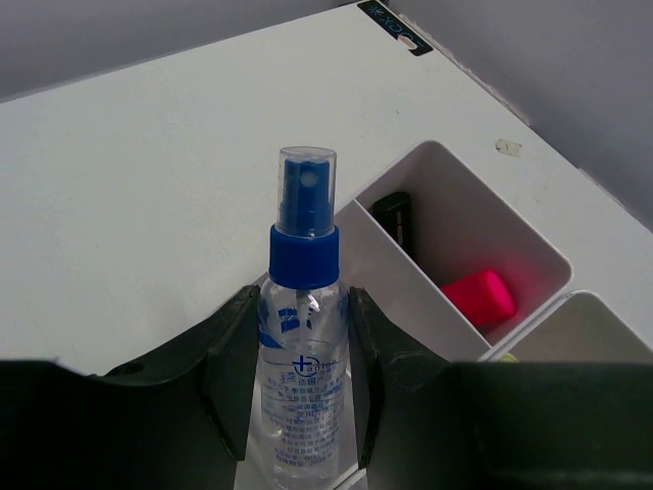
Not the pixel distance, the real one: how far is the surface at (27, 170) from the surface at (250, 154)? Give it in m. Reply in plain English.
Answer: Approximately 0.170 m.
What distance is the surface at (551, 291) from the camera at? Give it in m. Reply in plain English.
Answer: Around 0.181 m.
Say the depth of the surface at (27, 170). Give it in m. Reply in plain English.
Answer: That's 0.300 m.
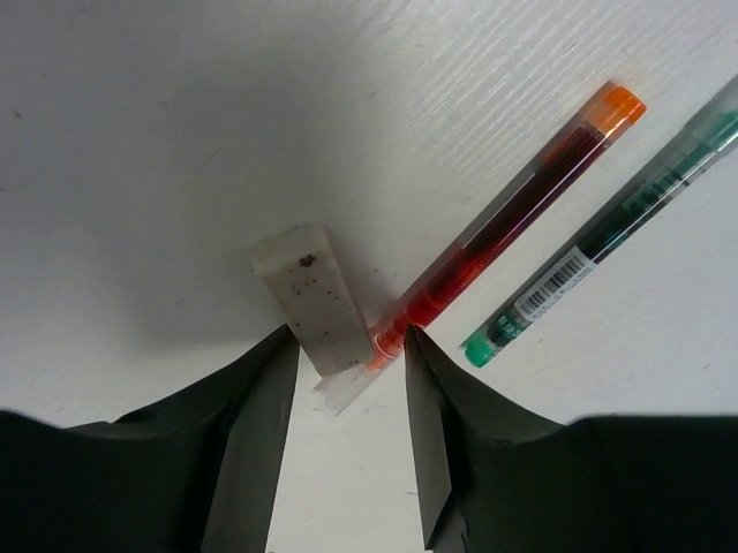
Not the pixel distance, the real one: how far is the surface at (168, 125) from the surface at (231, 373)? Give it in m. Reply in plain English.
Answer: Approximately 0.056 m.
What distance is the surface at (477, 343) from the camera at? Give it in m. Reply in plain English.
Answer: Around 0.173 m.
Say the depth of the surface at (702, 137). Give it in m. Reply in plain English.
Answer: That's 0.126 m.
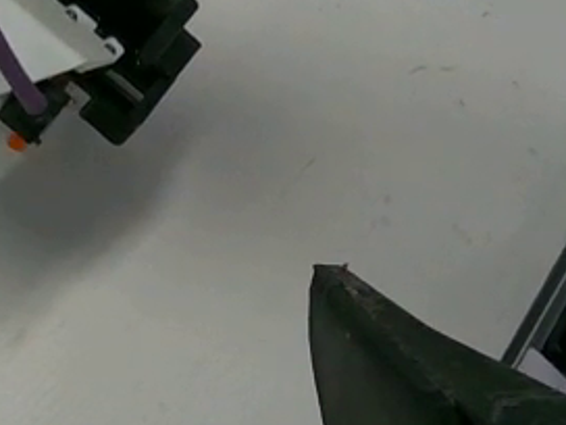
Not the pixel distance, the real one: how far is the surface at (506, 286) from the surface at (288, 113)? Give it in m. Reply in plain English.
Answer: Approximately 0.167 m.
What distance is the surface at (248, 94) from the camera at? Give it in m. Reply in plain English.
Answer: Around 0.496 m.
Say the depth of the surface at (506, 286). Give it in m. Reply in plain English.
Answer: That's 0.520 m.
